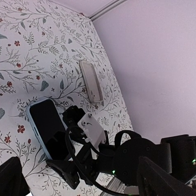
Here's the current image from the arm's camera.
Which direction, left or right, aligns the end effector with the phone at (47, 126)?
Left
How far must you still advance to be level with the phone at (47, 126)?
16.9cm
